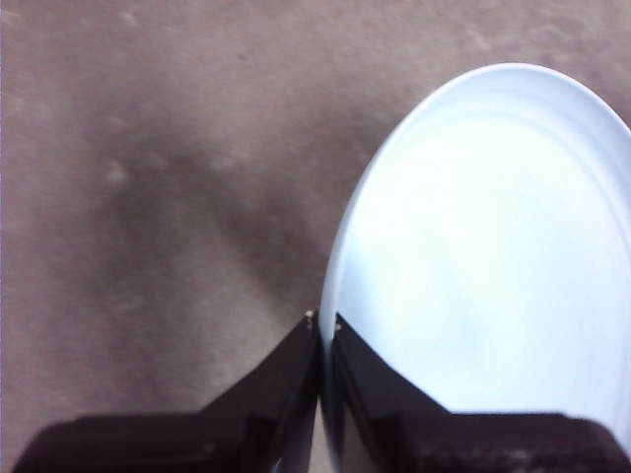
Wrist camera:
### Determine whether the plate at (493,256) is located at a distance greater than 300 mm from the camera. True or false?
false

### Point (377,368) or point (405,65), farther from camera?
point (405,65)

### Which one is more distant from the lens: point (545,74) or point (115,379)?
point (115,379)

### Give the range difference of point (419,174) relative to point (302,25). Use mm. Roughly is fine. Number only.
-206

